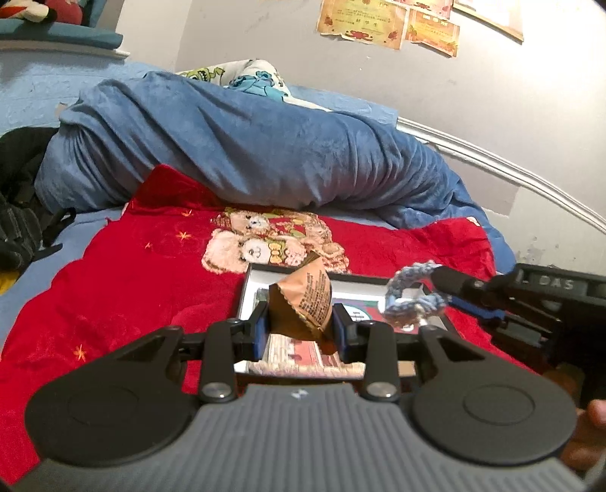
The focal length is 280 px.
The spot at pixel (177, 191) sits 59.5 cm from the camera.
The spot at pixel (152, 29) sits 83.7 cm from the camera.
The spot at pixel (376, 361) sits 7.4 cm from the camera.
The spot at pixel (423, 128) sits 110.6 cm from the camera.
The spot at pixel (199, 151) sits 58.1 cm from the camera.
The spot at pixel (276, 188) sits 67.7 cm from the camera.
